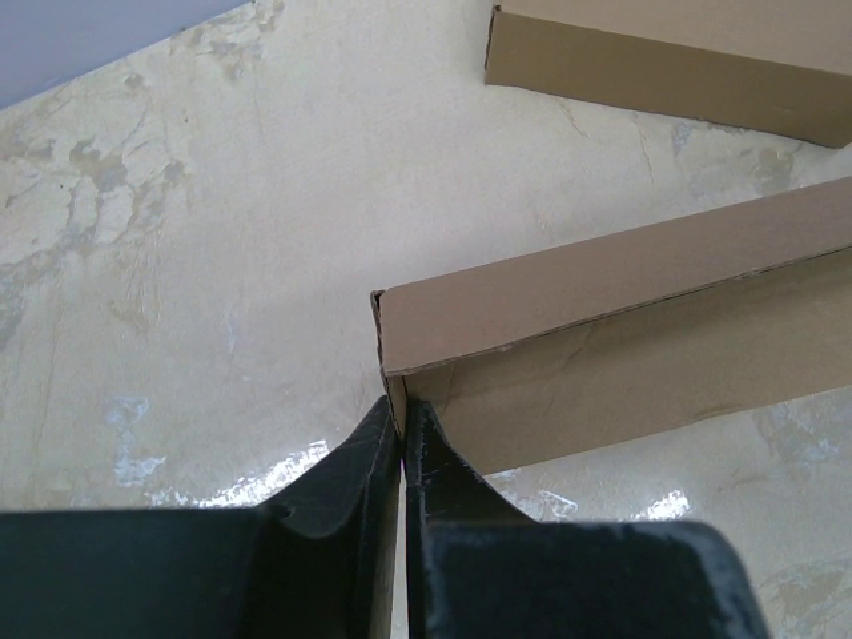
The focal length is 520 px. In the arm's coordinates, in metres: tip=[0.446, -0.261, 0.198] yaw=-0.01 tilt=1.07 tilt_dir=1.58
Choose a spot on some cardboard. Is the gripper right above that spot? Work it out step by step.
Cardboard: at (764, 65)
Going straight down, the gripper lands at: (427, 427)
Offset right in the picture: about 0.207 m
Offset up in the picture: about 0.214 m
Picture right, in the arm's axes = (cos(yaw), sin(yaw)) = (cos(-0.01), sin(-0.01)) = (1.000, -0.010)
Picture up, in the arm's axes = (-sin(yaw), cos(yaw)) = (0.010, 1.000)
Move = offset right * picture right + offset up * picture up = 0.207 * (1.000, -0.010) + 0.214 * (0.010, 1.000) = (0.209, 0.212) m
New position = tip + move = (0.446, -0.261) + (0.209, 0.212) = (0.655, -0.049) m
Distance to move = sqrt(0.209^2 + 0.212^2) = 0.298 m
Lined up (within 0.02 m)? 0.298 >= 0.02, so no
